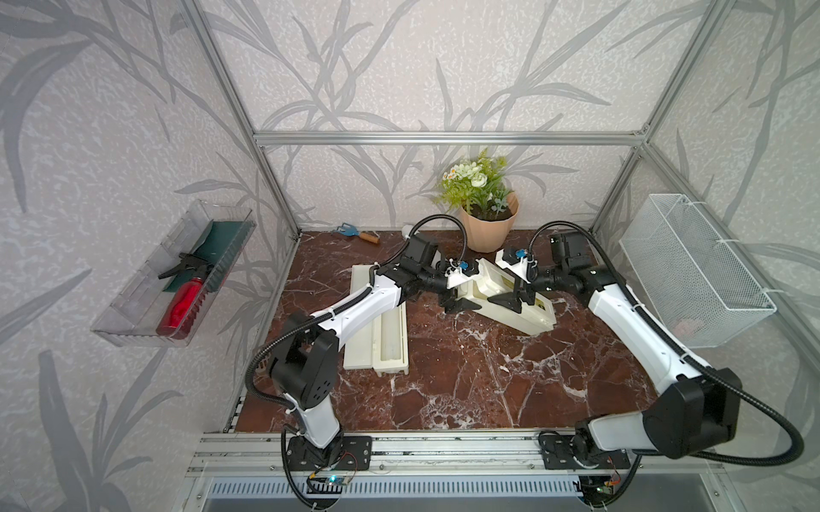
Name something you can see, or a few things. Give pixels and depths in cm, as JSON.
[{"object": "white wire basket", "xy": [699, 287], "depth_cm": 64.5}, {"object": "blue garden trowel", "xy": [344, 229], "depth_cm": 124.4}]
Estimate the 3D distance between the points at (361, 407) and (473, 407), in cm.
29.3
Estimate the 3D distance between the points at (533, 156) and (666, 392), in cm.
80.2
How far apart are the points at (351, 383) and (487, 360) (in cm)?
38.5
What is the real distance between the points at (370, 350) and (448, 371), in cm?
22.7
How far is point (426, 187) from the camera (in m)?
1.13
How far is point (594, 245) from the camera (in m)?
0.60
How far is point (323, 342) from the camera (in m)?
0.46
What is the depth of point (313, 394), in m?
0.47
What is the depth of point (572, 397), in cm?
83.9
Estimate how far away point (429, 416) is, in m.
0.81
